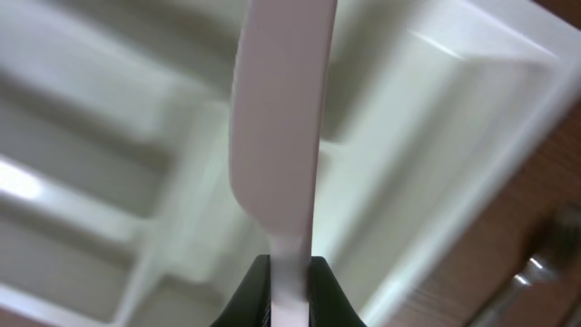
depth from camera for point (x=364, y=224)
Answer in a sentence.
From the lens, point (x=364, y=224) is about 24.0 centimetres away.
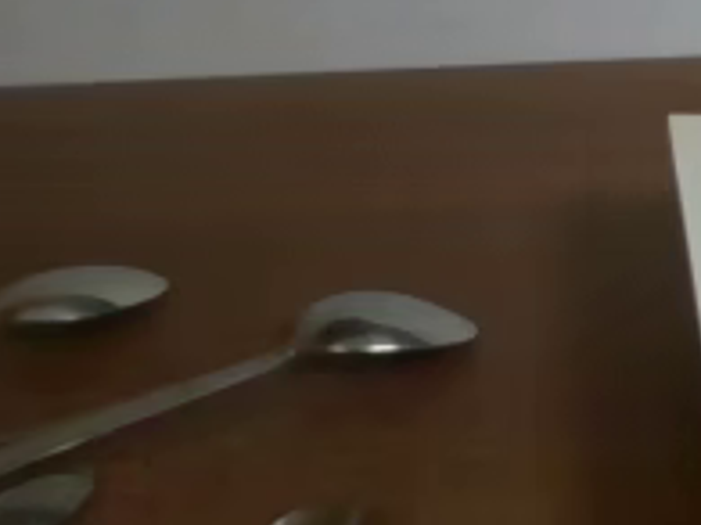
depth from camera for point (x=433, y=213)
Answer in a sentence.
From the lens, point (x=433, y=213) is about 48.9 centimetres away.
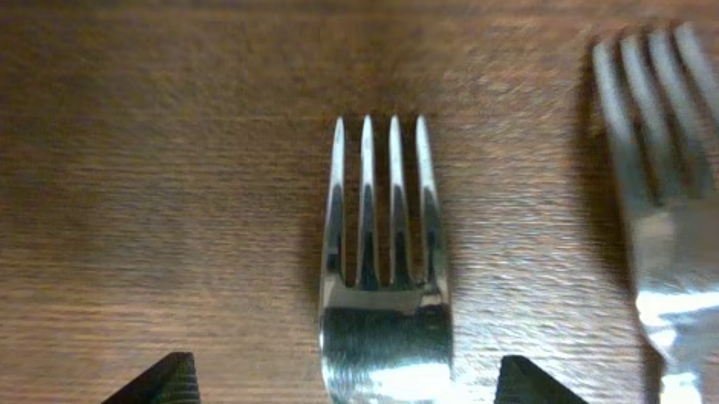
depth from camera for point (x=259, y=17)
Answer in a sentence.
From the lens, point (x=259, y=17) is about 10.0 centimetres away.
